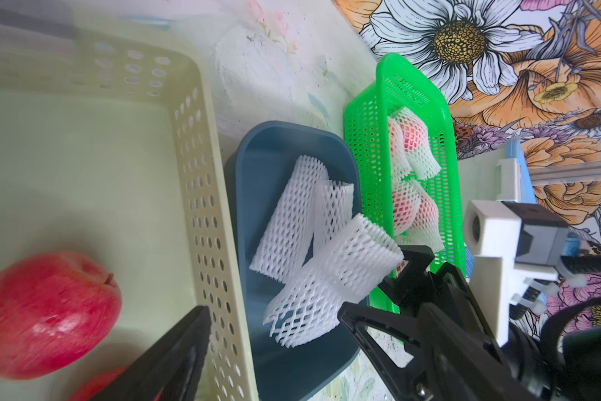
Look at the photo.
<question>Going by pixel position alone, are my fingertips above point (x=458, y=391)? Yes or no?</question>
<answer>Yes.</answer>
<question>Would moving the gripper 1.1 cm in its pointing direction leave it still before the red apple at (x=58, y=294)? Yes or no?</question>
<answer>Yes</answer>
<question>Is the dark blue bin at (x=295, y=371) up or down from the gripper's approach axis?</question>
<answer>The gripper should go down.</answer>
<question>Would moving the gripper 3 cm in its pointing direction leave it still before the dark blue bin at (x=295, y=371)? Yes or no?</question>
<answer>Yes</answer>
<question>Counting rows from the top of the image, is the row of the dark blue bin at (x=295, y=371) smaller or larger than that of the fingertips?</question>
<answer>The row number is larger for the dark blue bin at (x=295, y=371).</answer>
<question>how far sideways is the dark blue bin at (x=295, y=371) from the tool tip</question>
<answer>From here, 22 mm to the left.</answer>
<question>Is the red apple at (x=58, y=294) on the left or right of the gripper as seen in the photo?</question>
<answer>Left.</answer>
